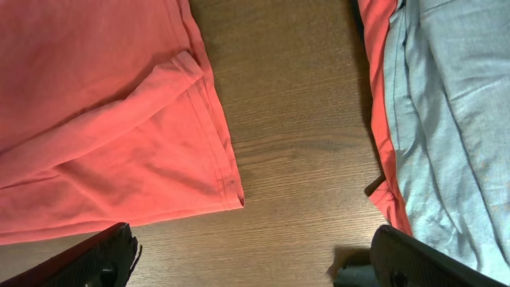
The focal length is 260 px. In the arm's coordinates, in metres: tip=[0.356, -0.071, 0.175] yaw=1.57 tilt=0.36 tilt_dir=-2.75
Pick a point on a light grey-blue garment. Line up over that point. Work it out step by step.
Light grey-blue garment: pixel (447, 51)
Where the gripper would land: (278, 159)
Error right in the image ≈ 0.129 m
Error up in the image ≈ 0.094 m
Image right, in the arm's axes = (cos(yaw), sin(yaw)) = (cos(1.57), sin(1.57)) = (0.001, 1.000)
Image up, in the arm's axes = (-sin(yaw), cos(yaw)) = (-1.000, 0.001)
Move = error right * image right + error up * image up = 0.129 * (0.001, 1.000) + 0.094 * (-1.000, 0.001) = (-0.094, 0.129) m
New position = tip + move = (0.356, -0.071) + (-0.094, 0.129) = (0.262, 0.058) m
Length of the move = sqrt((-0.094)^2 + 0.129^2) = 0.160 m
Lined up to begin with (within 0.02 m)? 0.160 >= 0.02, so no
